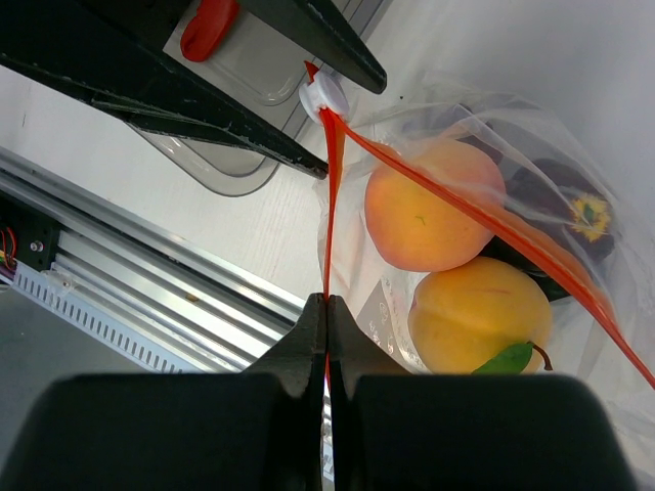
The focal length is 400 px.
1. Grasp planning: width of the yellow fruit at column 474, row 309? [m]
roughly 0.051 metres
